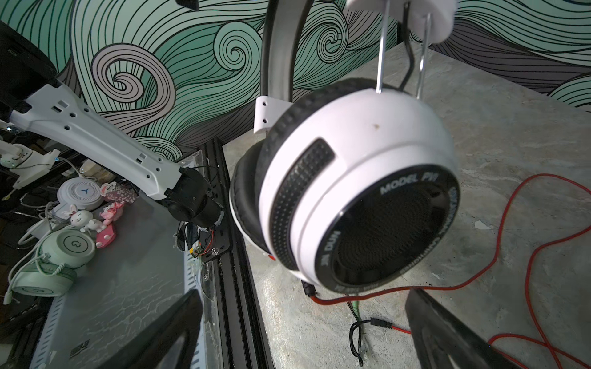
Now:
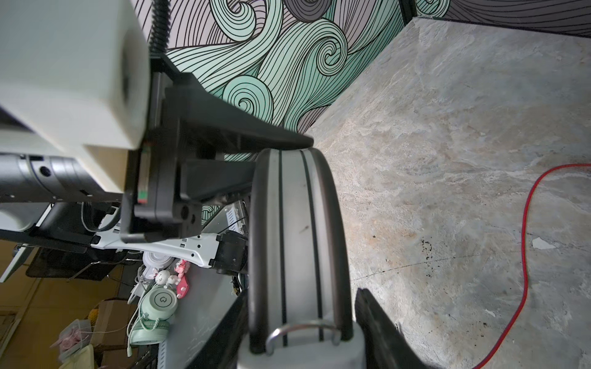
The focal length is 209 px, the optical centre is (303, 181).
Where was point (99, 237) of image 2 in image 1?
[29, 106]
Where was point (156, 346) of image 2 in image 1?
[49, 300]
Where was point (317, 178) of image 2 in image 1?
moved
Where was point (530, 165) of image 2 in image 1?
[480, 167]
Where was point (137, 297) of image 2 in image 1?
[34, 238]
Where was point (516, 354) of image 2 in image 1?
[452, 308]
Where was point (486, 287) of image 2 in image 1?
[435, 255]
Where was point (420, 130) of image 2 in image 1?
hidden
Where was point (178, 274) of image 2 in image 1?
[104, 220]
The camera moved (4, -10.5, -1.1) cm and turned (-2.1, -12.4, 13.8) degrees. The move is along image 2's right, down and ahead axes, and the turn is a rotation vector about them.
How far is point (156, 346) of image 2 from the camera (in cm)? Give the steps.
Match in image 1: (49, 300)
Lens distortion: small, but non-square pixels can throw off triangulation
Depth ≈ 66.3 cm
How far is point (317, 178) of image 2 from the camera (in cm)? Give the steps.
Match in image 1: it moved, so can't triangulate
Depth ≈ 9.1 cm
